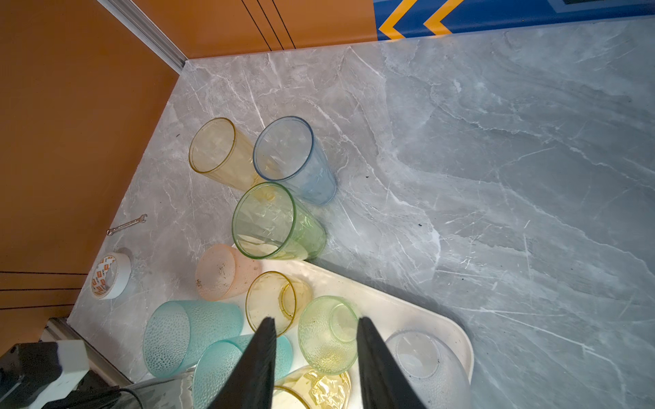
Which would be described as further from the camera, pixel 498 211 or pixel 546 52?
pixel 546 52

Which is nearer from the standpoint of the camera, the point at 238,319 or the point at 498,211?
the point at 498,211

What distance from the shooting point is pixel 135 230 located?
1.786ft

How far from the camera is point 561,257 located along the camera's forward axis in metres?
0.266

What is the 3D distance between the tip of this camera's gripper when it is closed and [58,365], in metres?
0.228

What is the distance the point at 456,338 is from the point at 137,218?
667 millimetres

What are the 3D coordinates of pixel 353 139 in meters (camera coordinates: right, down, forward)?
(0.061, -0.097, 0.409)

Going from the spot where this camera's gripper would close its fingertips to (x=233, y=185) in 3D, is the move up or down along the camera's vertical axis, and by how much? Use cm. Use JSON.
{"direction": "up", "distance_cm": 6.9}

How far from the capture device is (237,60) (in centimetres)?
60.0

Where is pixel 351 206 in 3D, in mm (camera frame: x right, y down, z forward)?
(52, 13, 374)

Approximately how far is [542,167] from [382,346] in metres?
0.360

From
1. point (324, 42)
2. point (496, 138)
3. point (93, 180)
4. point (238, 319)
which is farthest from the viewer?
point (93, 180)

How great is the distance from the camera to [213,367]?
0.256 metres

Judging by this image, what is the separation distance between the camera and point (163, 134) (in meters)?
0.618

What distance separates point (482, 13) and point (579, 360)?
47.2cm

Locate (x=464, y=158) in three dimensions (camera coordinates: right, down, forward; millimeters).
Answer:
(212, -54, 335)

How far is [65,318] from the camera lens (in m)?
0.568

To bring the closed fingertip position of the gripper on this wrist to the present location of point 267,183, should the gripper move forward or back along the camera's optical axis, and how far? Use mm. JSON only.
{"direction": "forward", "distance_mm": 179}

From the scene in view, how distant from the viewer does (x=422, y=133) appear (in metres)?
0.368

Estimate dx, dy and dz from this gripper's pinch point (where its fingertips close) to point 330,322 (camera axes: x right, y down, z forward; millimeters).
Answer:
(13, 79, 161)

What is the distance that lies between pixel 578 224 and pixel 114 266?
0.804 meters

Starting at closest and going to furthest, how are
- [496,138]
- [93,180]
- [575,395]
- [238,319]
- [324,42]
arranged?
[575,395] → [496,138] → [238,319] → [324,42] → [93,180]

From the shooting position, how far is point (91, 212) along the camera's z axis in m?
0.594

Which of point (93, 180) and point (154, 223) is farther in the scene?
point (93, 180)

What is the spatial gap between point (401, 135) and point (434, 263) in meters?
0.195

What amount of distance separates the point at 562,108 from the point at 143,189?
821 mm

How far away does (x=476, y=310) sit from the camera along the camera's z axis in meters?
0.279
